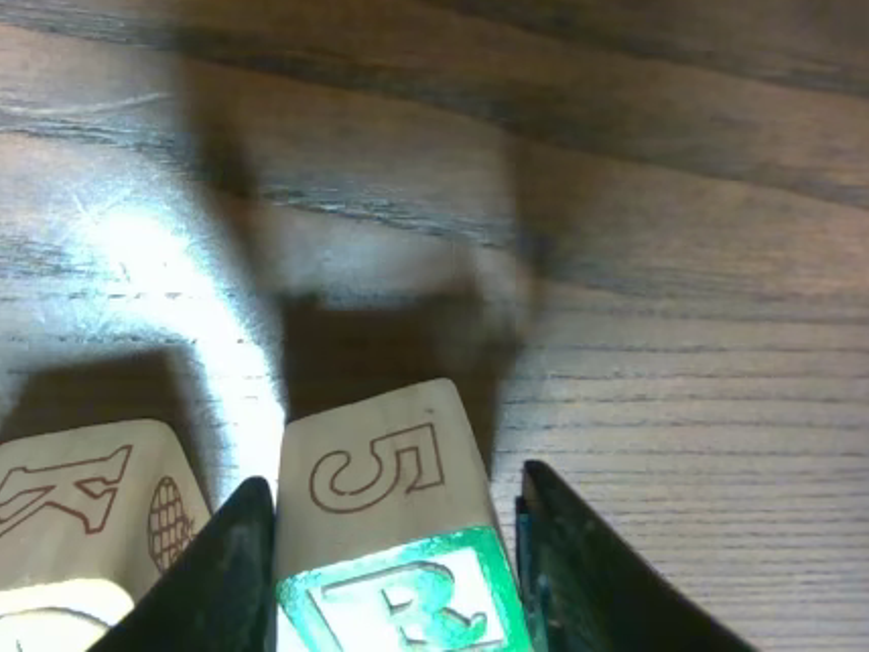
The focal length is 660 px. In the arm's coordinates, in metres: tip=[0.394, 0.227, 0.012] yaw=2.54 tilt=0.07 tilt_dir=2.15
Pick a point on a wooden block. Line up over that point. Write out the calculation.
Wooden block: at (392, 573)
Where the gripper would land: (378, 525)
Error right in the picture ≈ 0.002 m
Error up in the picture ≈ 0.004 m
Picture right, in the arm's axes = (cos(yaw), sin(yaw)) = (cos(2.54), sin(2.54)) = (-0.824, 0.566)
Picture up, in the arm's axes = (-sin(yaw), cos(yaw)) = (-0.566, -0.824)
Move = error right × picture right + error up × picture up = 0.002 × (-0.824, 0.566) + 0.004 × (-0.566, -0.824) = (-0.004, -0.002) m
Target = tip + move = (0.394, 0.227) + (-0.004, -0.002) = (0.390, 0.225) m
Distance to move = √((-0.004)² + (-0.002)²) = 0.004 m
Already lined up (within 0.02 m)? 0.004 < 0.02, so yes
